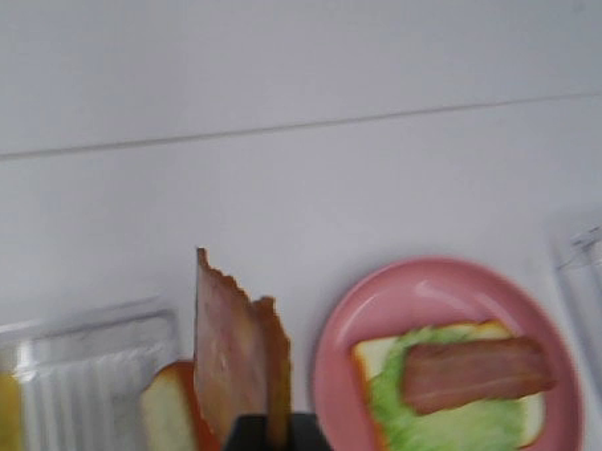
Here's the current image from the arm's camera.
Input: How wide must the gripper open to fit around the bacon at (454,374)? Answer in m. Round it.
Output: 0.04 meters
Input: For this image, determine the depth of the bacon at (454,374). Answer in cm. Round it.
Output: 47 centimeters
